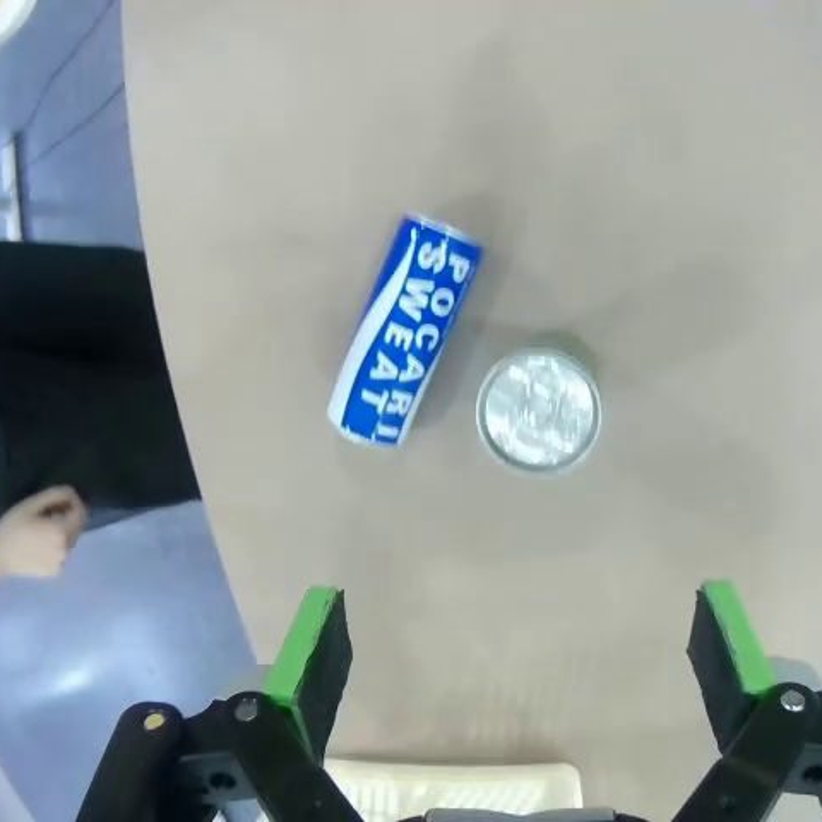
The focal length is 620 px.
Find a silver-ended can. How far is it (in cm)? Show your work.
Position in the image: (538, 406)
Opposite edges: (476, 410), (600, 410)
Span in the image = 600 - 476 = 124 px
Actual span ≈ 5.1 cm
Depth = focal length · actual span / span in the image = 620 · 5.1 / 124 = 25.5 cm
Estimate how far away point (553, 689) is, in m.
0.423
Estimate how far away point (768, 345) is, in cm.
35.2
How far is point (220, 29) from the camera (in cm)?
37.5
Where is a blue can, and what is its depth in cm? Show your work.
Position in the image: (432, 261)
Opposite edges: (356, 441), (446, 226)
Span in the image = √((446 - 356)² + (441 - 226)²) = 233 px
Actual span ≈ 13.3 cm
Depth = focal length · actual span / span in the image = 620 · 13.3 / 233 = 35.4 cm
